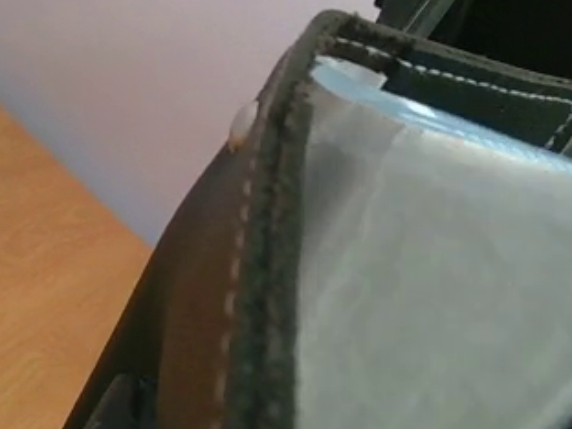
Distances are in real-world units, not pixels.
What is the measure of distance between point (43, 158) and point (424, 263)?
2.666ft

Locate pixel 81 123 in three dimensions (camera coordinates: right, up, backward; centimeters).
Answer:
(-25.5, 11.3, -86.8)

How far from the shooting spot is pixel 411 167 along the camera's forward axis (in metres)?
0.082

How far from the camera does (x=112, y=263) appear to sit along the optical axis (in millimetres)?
763

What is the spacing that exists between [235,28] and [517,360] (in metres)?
0.754

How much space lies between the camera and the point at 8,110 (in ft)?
2.915

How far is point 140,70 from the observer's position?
84.2 cm

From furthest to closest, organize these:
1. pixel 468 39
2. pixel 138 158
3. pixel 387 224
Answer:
pixel 138 158
pixel 468 39
pixel 387 224

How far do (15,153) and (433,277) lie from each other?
31.10 inches

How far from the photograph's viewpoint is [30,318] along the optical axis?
0.601 metres

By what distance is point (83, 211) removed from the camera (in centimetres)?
80.5

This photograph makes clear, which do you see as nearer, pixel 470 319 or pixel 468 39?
pixel 470 319

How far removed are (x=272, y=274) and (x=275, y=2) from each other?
2.514ft

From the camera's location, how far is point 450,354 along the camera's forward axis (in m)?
0.094

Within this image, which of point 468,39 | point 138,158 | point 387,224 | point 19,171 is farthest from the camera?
point 138,158

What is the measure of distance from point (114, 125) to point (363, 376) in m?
0.808

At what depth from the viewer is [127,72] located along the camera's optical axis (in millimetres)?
846

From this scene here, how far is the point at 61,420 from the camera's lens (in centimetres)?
54.1

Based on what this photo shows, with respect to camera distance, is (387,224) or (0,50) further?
(0,50)

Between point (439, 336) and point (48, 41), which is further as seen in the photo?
point (48, 41)

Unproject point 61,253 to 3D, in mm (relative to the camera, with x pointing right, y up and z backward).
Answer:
(-228, -41, -710)

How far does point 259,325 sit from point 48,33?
2.888 ft

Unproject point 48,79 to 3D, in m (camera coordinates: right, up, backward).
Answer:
(-0.300, 0.170, -0.869)
